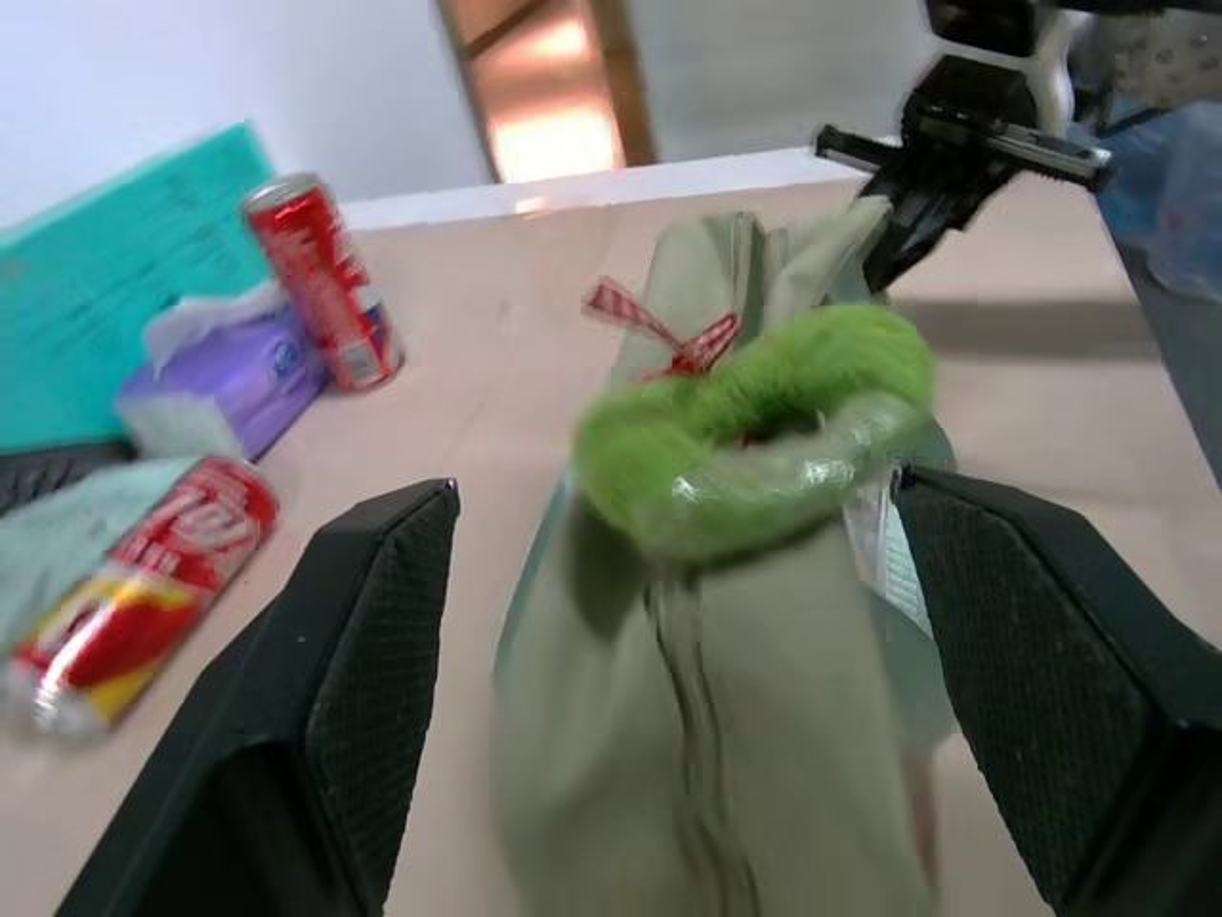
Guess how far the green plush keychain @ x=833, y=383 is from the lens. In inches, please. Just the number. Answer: 6.1
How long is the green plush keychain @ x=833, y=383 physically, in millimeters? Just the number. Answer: 74
